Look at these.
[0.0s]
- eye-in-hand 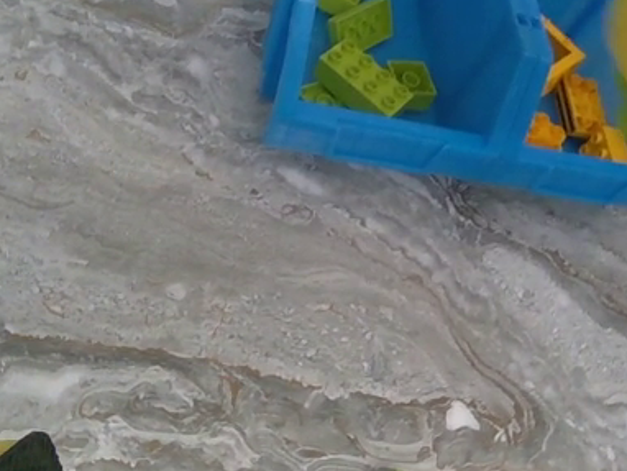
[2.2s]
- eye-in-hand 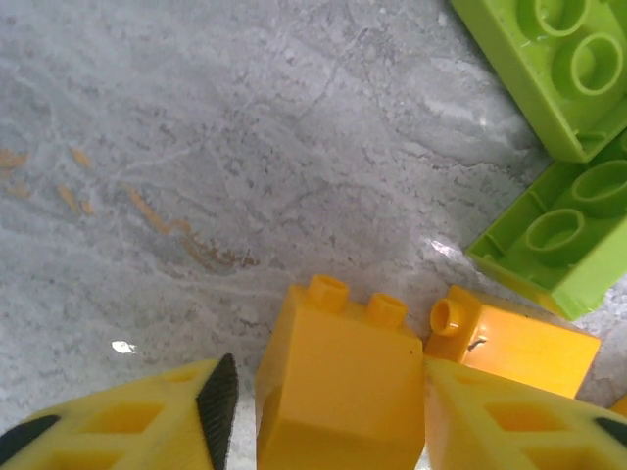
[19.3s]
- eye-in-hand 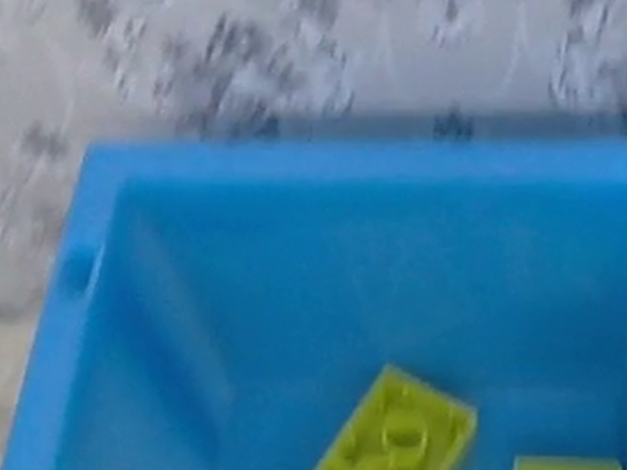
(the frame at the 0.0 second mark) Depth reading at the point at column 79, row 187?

38.1 centimetres

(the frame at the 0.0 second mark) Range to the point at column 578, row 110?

51.9 centimetres

